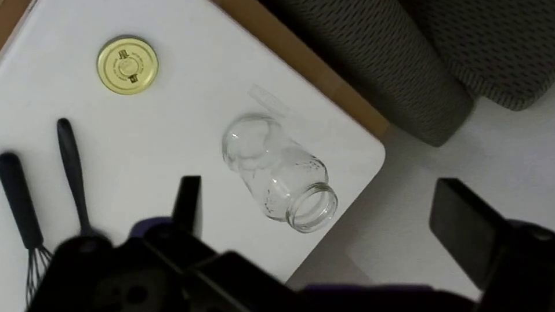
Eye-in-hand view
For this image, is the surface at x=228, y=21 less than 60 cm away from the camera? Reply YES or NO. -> YES.
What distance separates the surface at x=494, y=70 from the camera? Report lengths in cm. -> 78.9 cm.
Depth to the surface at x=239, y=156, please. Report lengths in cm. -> 57.0 cm.
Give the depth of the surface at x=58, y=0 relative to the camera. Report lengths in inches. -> 15.6 in.
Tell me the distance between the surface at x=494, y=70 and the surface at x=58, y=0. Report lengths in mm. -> 715 mm.
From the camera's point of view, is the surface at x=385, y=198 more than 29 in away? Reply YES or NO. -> YES.
